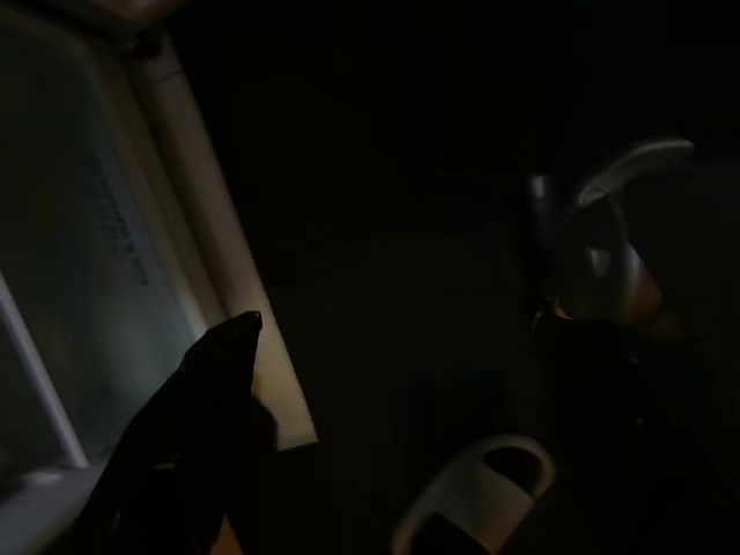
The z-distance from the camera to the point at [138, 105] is 59 cm.
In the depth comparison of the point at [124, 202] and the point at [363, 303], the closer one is the point at [124, 202].
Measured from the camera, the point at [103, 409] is 44 cm away.
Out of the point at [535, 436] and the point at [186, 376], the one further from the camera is the point at [535, 436].
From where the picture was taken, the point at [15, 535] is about 33 cm away.
